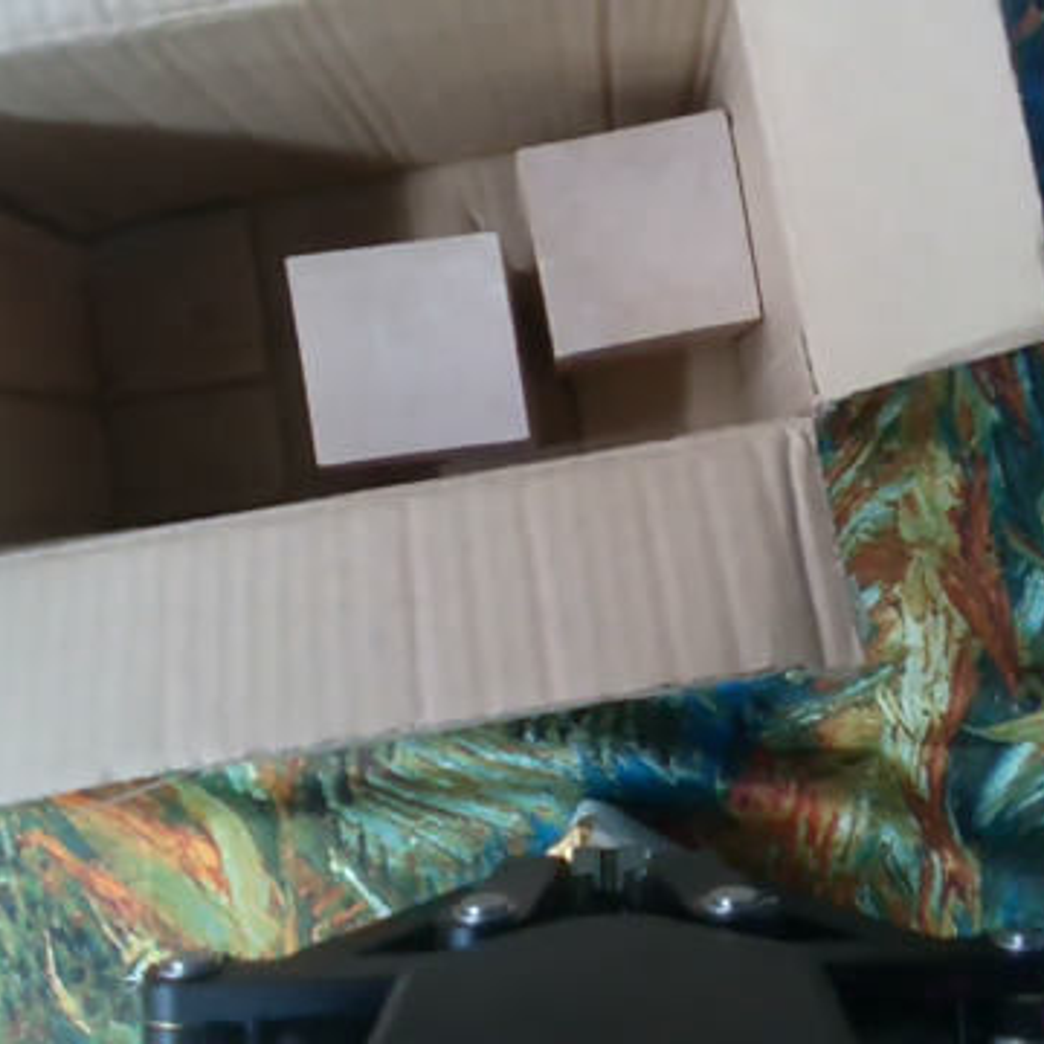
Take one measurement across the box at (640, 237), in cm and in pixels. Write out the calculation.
Real size ≈ 5.9 cm
Edges: (619, 132), (662, 345)
Apparent size = √((662 − 619)² + (345 − 132)²) = 217 px
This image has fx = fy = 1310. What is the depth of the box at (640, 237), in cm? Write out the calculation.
Depth = focal length × real size ÷ apparent size = 1310 × 5.9 ÷ 217 = 35.6 cm
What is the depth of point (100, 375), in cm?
41.6
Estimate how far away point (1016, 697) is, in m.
0.420
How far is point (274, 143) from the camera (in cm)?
37.3
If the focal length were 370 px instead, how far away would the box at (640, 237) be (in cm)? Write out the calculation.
Depth = focal length × real size ÷ apparent size = 370 × 5.9 ÷ 217 = 10.1 cm
